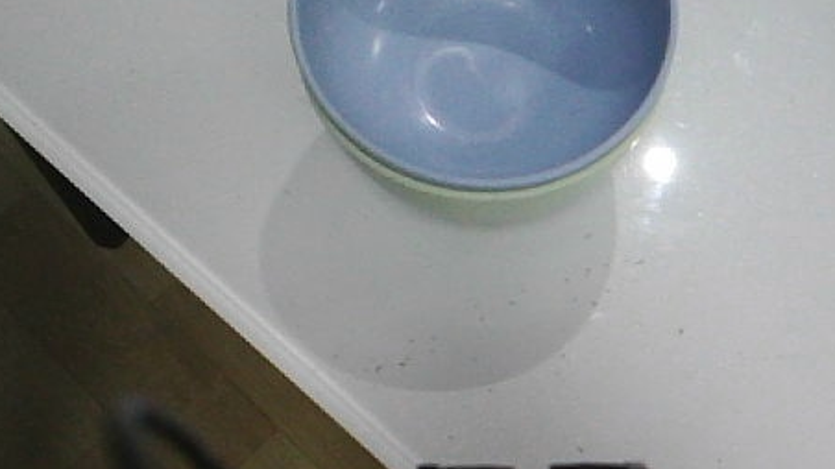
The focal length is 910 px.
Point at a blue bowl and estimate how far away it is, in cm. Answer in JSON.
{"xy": [481, 10], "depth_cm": 37.6}
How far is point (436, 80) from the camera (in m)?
0.372
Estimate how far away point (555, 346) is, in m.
0.347
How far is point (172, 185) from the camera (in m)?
0.370
